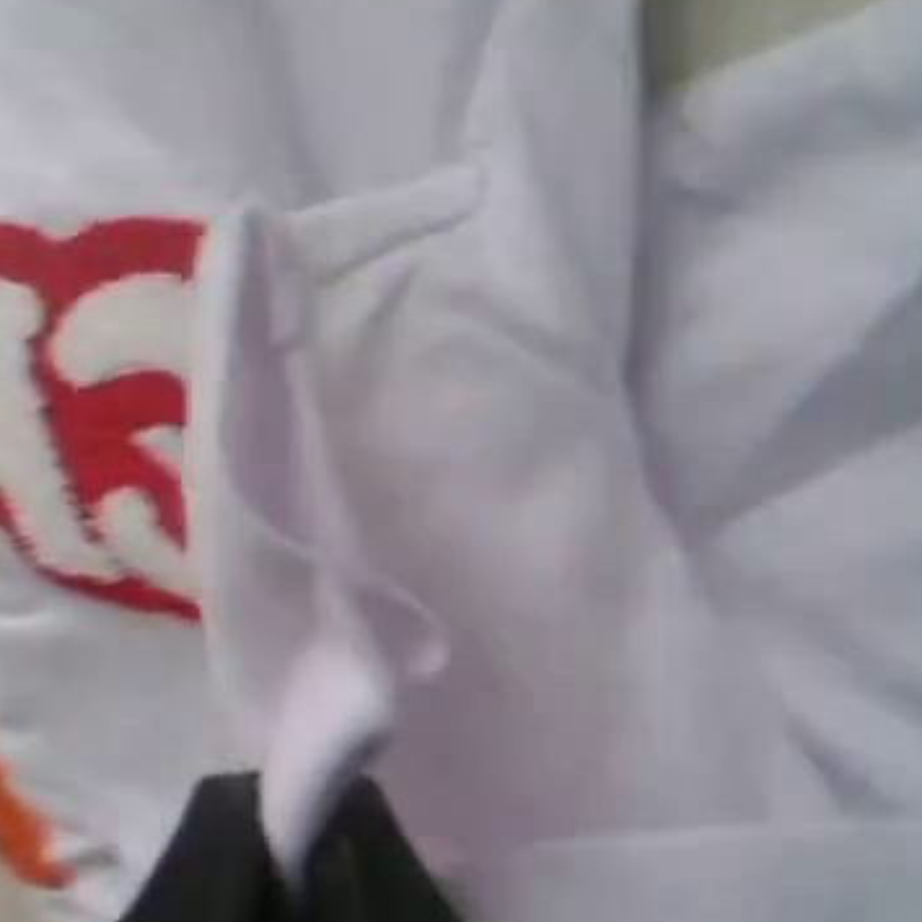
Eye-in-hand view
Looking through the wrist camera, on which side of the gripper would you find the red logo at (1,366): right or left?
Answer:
Left
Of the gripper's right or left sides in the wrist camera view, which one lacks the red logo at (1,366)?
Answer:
Right
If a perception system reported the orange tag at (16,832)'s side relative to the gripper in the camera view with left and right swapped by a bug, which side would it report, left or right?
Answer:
Right
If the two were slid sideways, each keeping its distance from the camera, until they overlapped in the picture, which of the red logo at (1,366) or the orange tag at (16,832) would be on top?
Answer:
The red logo
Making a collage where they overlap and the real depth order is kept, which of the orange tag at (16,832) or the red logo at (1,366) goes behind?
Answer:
The orange tag
